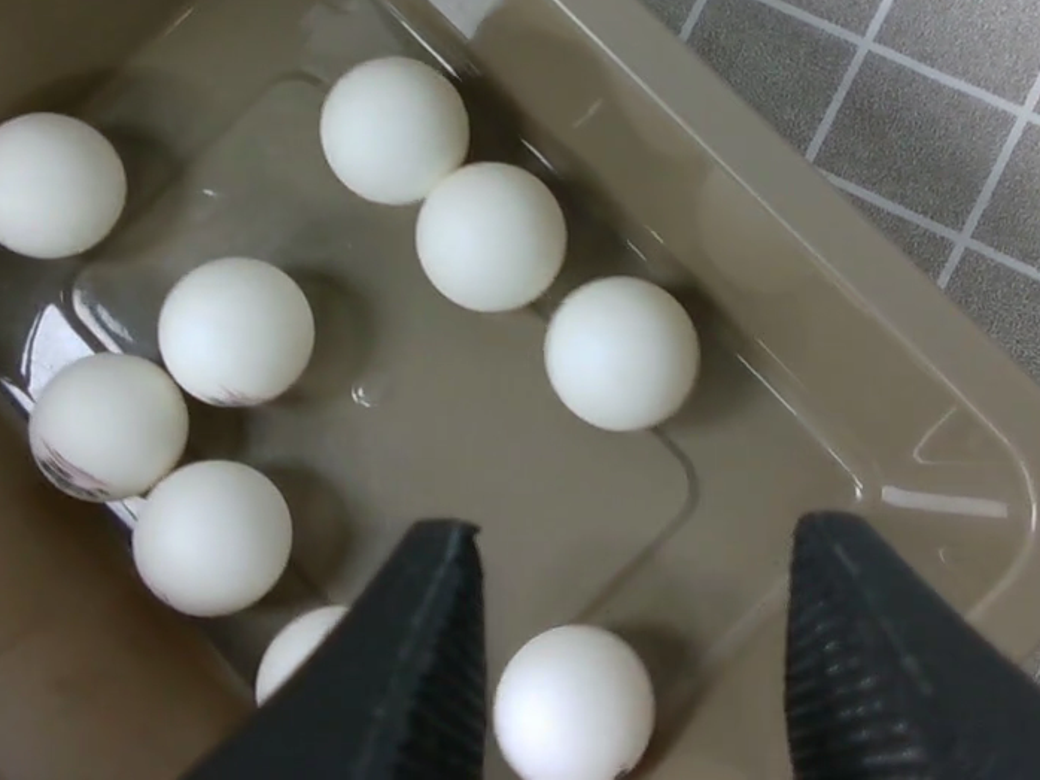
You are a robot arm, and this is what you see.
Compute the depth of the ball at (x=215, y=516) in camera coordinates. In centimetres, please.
34.3 cm

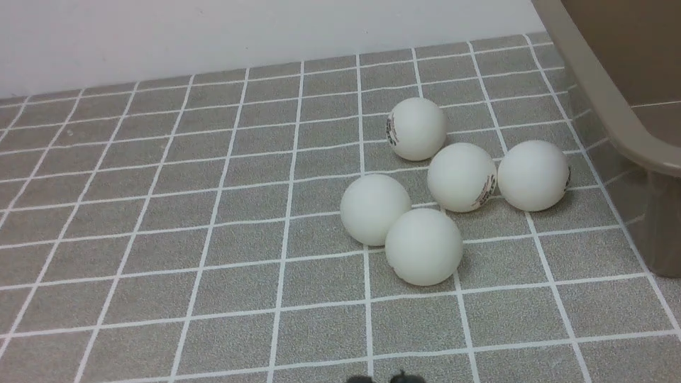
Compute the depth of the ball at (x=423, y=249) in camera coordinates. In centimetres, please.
31.7 cm

